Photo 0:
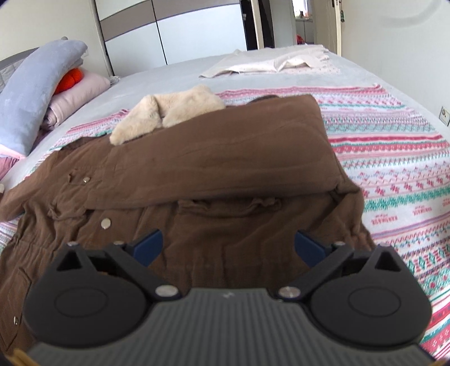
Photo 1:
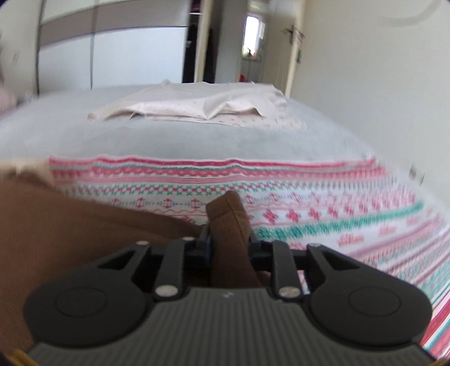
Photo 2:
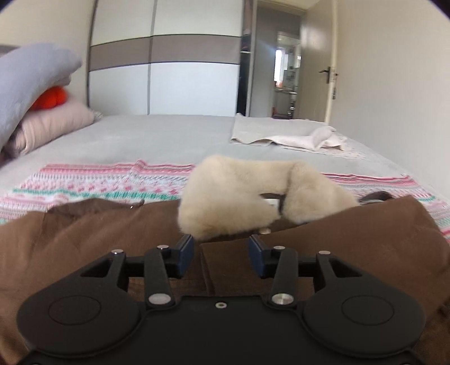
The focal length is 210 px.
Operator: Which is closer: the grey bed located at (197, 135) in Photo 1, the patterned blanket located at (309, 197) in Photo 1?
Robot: The patterned blanket sits closer.
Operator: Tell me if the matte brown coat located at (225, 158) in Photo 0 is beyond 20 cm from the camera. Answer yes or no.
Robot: Yes.
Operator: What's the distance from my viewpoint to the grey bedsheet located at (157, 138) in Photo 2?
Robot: Close to 69.0 cm.
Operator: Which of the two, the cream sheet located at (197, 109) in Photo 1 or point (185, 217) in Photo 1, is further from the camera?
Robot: The cream sheet located at (197, 109) in Photo 1 is the farther one.
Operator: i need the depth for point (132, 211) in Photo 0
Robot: 24.1 cm, roughly.
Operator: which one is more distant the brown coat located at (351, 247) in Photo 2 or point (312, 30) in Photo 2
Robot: Point (312, 30) in Photo 2 is farther.
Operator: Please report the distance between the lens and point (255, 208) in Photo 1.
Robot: 20.6 cm.
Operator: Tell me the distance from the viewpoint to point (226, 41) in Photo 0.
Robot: That's 169.4 cm.
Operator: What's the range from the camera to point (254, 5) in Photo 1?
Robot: Looks like 262.6 cm.
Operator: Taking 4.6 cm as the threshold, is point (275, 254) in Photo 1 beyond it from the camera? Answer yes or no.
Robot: Yes.
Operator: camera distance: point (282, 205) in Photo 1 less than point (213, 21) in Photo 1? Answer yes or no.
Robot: Yes.
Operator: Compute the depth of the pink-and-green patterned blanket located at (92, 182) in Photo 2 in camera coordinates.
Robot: About 36.4 cm.
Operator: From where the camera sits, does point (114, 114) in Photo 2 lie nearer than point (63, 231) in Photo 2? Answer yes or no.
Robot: No.
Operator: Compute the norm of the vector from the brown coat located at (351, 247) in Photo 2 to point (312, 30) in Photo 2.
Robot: Looks like 263.8 cm.
